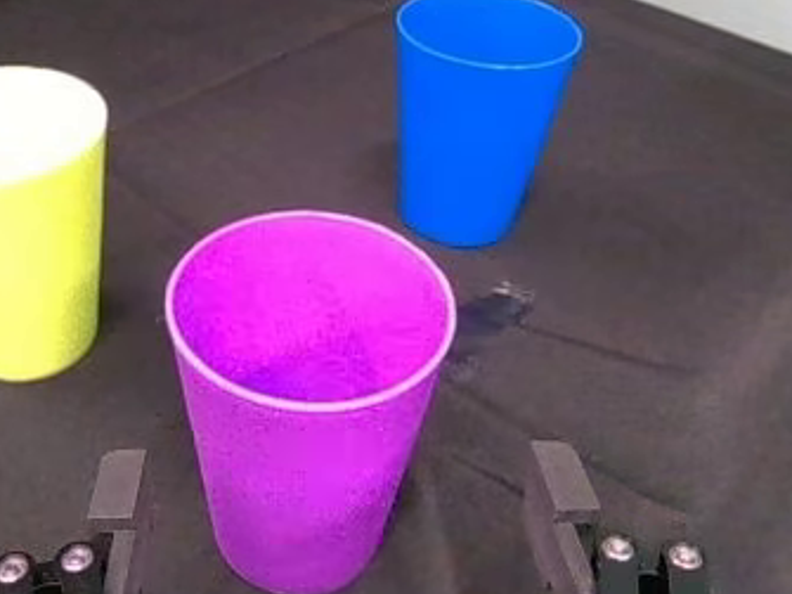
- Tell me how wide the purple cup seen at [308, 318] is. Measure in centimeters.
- It measures about 5.3 cm.
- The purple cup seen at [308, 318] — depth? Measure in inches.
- 9.6 in.
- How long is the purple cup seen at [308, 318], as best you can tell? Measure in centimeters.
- Approximately 9.1 cm.
